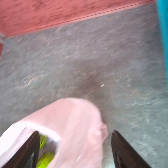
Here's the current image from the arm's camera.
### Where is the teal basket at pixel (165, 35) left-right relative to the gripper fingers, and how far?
right: 20.3 cm

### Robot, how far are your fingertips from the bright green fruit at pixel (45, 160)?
30.8 cm

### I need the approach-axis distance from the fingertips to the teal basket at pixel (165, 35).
17.8 cm

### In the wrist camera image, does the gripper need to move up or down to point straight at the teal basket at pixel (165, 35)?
up

